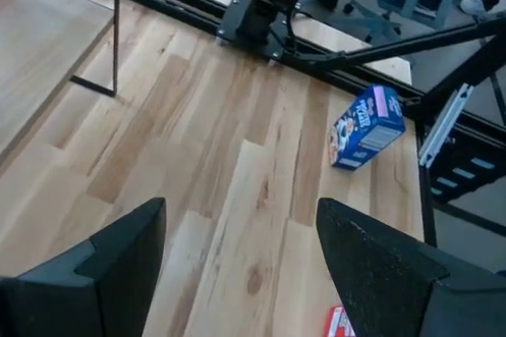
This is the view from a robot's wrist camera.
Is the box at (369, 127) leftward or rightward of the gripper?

Right

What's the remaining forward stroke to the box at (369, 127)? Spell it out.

Three hundred forty-four millimetres

